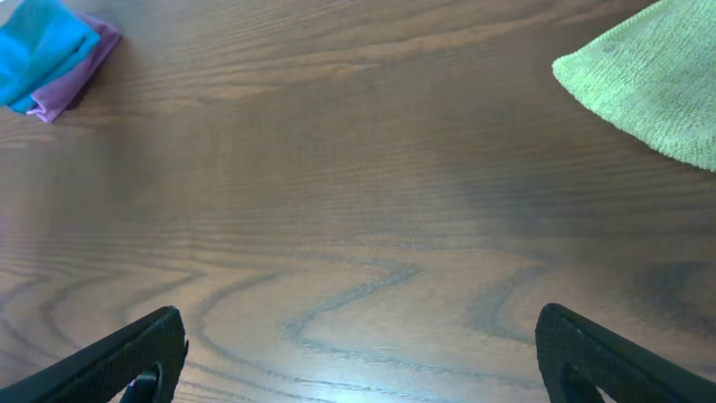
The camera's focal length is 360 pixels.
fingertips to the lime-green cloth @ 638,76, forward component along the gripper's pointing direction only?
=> I'd say 163 mm.
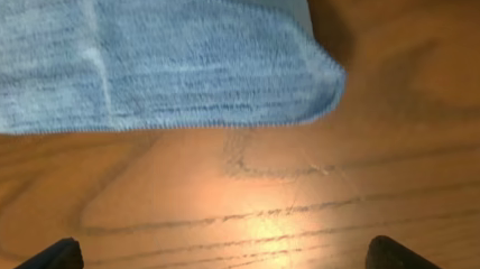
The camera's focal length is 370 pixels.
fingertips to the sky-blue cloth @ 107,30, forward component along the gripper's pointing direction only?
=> I'd say 152 mm.
